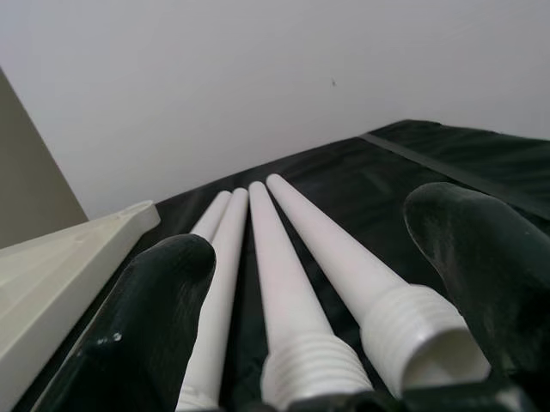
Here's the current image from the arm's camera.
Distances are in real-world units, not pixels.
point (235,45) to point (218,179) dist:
23 cm
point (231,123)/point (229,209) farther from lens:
Point (231,123)
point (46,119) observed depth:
58 cm
